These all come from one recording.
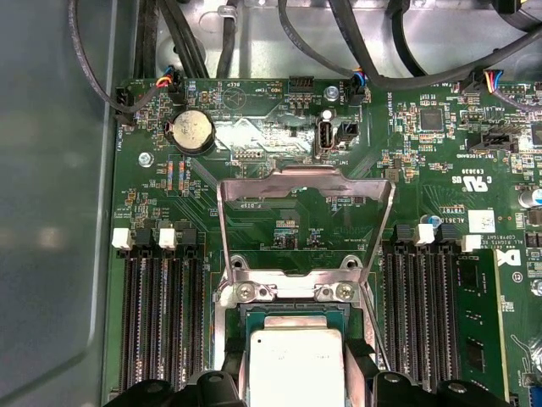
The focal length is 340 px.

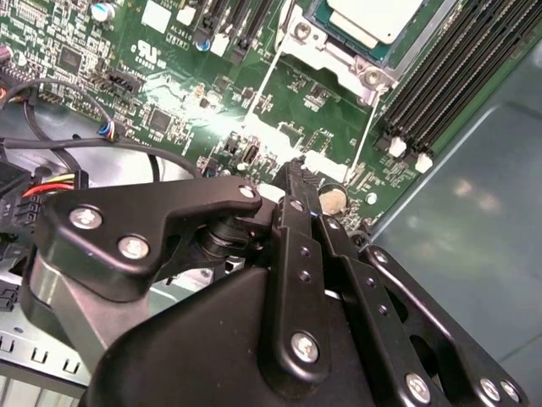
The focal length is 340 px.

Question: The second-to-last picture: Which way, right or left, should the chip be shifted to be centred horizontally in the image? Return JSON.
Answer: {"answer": "left"}

